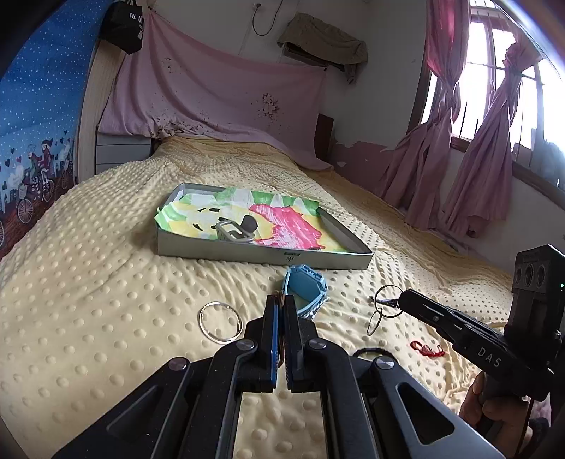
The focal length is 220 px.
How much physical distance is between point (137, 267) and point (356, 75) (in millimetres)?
2255

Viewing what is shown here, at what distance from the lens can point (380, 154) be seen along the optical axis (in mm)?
1361

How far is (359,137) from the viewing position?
1563 mm

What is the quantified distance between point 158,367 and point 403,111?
5.585 feet

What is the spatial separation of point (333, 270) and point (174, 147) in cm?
113.4

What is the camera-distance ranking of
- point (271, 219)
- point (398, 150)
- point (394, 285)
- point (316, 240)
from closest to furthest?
point (394, 285)
point (316, 240)
point (271, 219)
point (398, 150)

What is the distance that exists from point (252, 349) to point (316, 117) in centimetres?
204.6

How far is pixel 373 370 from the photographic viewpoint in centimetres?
6.2

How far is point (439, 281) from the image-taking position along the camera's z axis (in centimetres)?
56.0

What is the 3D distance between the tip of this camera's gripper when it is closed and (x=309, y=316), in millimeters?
128

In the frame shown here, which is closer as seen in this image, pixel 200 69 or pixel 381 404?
pixel 381 404

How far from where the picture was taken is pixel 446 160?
847 mm

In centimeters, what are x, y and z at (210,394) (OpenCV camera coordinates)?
(-2.1, 4.4, 5.2)

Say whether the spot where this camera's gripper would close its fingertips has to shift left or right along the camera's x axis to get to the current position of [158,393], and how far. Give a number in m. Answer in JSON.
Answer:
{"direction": "left", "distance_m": 0.039}

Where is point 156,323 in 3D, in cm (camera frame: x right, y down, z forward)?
(-11.0, 6.9, 16.5)

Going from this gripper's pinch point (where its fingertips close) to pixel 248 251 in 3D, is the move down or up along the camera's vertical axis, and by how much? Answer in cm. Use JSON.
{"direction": "up", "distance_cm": 2.8}

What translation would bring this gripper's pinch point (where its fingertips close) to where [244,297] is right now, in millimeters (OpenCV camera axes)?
(-39, 23, 109)

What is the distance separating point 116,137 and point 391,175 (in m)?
1.756

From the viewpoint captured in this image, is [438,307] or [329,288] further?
[329,288]

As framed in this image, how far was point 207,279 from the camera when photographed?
24.0 centimetres

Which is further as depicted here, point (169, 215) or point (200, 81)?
point (200, 81)

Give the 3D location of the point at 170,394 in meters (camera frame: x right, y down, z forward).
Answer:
(-0.034, 0.046, 0.050)

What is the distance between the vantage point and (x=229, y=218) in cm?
40.7

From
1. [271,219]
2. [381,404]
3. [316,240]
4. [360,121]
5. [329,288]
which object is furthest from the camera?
[360,121]

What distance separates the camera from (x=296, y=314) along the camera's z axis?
10.2 centimetres

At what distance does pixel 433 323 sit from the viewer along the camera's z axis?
0.132m

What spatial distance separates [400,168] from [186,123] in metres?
1.378
